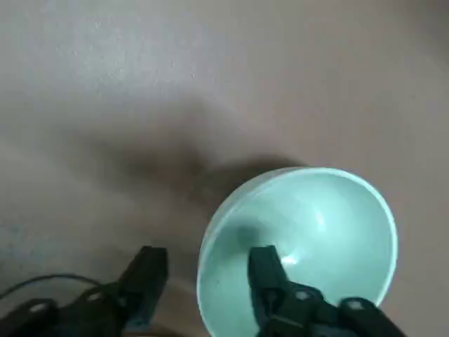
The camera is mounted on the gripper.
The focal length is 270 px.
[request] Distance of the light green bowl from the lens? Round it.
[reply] 19 cm
